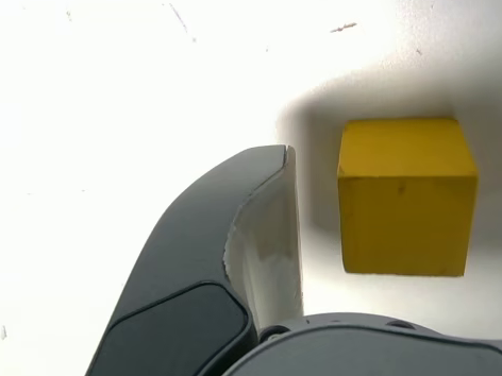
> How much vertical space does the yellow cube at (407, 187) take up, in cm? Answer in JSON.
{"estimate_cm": 4.0}
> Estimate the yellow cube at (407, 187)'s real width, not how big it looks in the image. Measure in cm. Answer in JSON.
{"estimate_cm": 4.0}
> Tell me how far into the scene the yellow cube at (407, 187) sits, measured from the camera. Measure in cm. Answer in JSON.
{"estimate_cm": 12.4}
